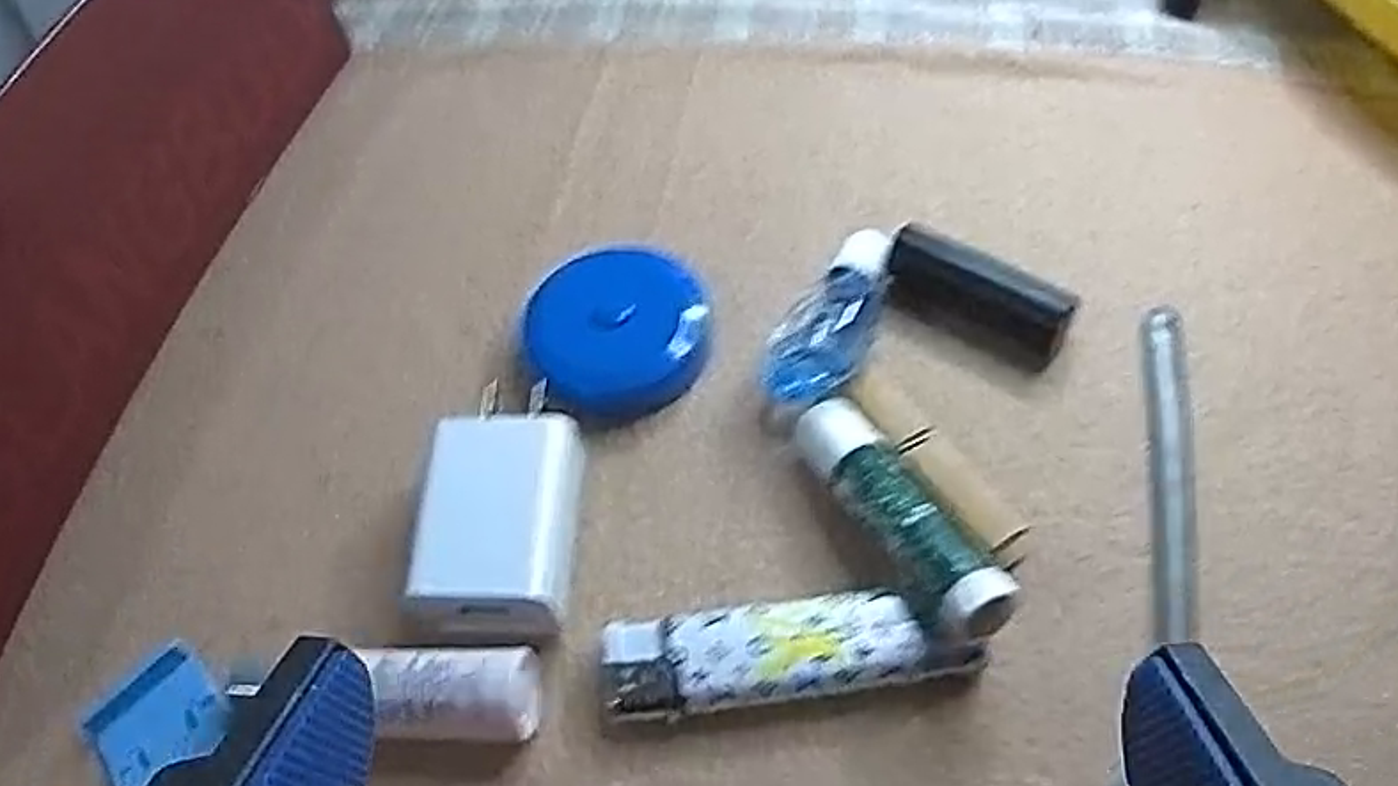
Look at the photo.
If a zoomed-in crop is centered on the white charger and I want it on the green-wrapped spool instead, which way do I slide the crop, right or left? right
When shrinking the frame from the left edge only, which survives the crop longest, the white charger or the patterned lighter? the patterned lighter
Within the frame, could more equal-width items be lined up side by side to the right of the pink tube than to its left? yes
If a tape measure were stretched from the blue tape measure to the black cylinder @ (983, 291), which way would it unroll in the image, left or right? right
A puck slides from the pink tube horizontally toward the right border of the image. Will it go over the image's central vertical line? yes
